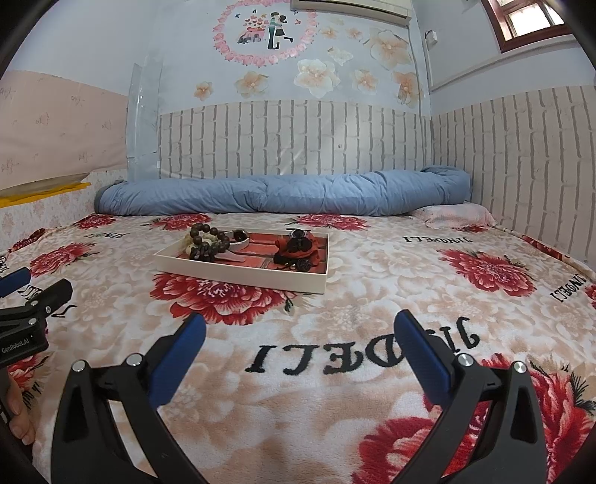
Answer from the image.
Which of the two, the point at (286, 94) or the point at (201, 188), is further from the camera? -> the point at (286, 94)
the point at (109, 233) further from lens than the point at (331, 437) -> yes
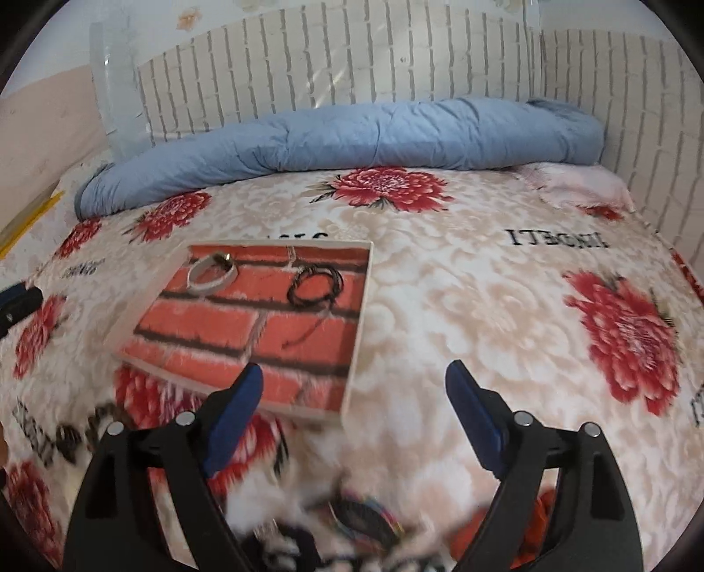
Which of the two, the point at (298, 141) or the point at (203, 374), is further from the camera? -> the point at (298, 141)
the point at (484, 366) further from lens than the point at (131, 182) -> no
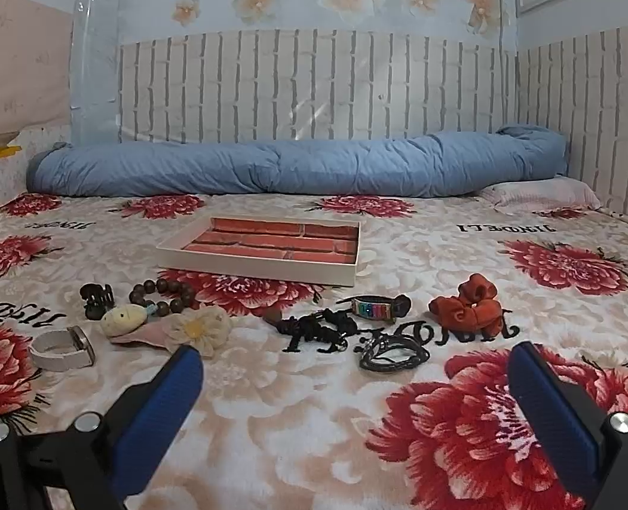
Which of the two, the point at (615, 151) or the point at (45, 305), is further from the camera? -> the point at (615, 151)
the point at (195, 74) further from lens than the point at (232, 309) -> yes
